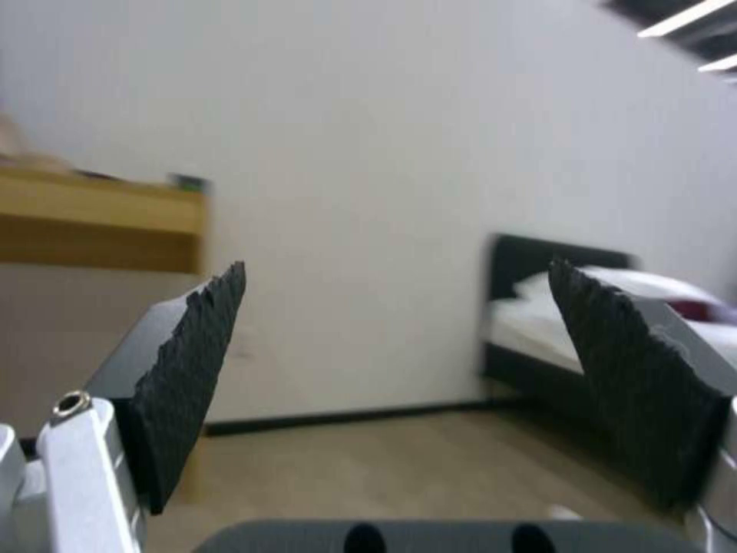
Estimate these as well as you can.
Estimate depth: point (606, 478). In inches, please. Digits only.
63.6
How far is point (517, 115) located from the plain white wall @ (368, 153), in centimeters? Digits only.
102.7
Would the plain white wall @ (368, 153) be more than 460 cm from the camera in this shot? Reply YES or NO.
NO.
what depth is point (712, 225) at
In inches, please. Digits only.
127.1
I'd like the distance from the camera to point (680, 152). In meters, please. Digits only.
3.005
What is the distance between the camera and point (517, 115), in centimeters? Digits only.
230.6
